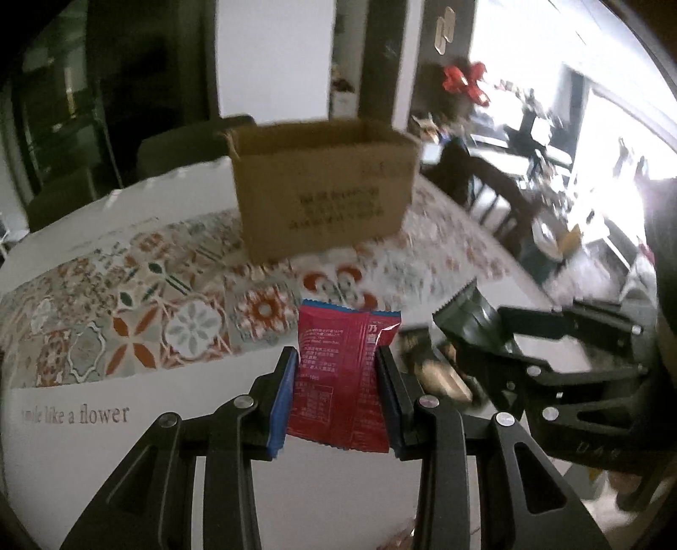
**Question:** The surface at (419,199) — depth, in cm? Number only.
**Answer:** 48.0

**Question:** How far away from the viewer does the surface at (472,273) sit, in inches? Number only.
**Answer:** 13.8

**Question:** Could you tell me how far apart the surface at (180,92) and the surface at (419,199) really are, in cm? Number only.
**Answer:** 146.7

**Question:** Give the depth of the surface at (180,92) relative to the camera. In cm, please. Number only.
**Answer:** 94.7

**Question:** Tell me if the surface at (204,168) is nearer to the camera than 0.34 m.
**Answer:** No

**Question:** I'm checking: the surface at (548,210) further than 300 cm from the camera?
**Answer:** No

